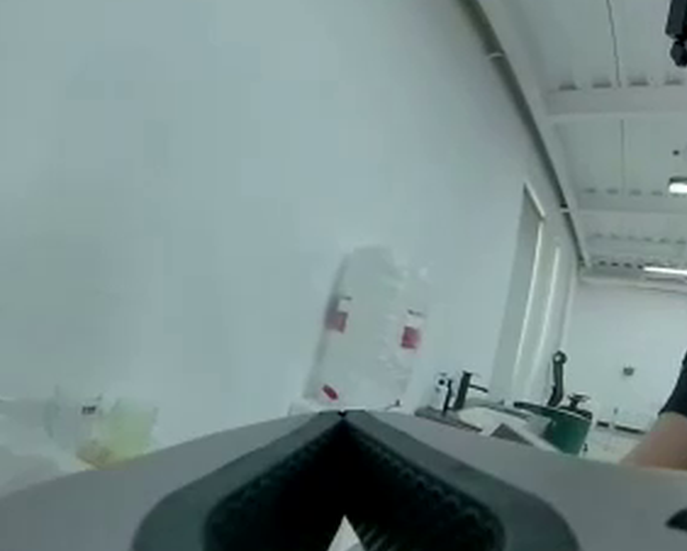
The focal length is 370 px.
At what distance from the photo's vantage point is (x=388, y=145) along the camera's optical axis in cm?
124.2

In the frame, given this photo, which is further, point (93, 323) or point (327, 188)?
point (327, 188)

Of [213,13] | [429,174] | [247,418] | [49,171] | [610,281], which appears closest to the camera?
[49,171]

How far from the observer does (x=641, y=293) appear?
3.296 metres

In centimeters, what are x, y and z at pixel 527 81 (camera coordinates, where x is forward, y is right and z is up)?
(208.6, 122.8, 126.1)

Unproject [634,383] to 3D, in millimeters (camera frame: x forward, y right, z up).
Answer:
(3127, 2922, -1151)

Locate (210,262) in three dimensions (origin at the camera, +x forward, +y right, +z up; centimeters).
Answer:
(80.7, -30.2, 2.8)

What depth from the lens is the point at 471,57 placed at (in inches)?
67.82

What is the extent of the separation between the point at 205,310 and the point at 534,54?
8.248ft

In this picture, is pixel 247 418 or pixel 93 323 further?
pixel 247 418

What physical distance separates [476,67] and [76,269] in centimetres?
204.1

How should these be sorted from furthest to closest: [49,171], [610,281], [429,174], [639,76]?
[610,281]
[639,76]
[429,174]
[49,171]

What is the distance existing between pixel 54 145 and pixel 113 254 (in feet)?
0.761

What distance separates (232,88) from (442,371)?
1.454 m

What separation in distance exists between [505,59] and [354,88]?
157.5cm

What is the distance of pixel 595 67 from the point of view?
193.4 cm

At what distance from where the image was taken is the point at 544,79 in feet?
7.205

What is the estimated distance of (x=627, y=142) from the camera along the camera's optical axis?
2317 millimetres

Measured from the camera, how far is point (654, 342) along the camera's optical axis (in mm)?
3132

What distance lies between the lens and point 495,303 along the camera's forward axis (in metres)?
2.086

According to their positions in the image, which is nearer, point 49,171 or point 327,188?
point 49,171

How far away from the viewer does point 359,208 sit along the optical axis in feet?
3.788

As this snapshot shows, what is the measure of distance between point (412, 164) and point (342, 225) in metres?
0.467
